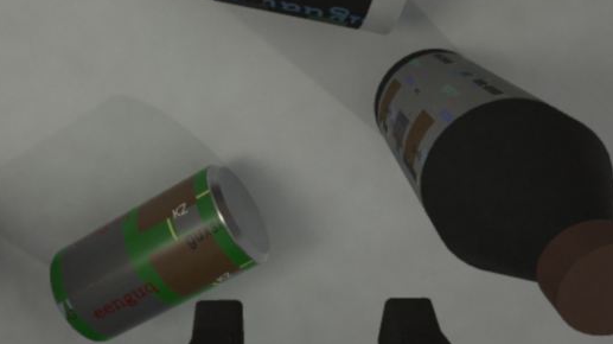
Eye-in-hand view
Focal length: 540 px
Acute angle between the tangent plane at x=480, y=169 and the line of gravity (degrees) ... 26
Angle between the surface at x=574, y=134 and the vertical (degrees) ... 26
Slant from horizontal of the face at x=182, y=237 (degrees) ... 25
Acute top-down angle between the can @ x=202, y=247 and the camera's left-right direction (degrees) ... 29
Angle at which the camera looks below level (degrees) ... 68
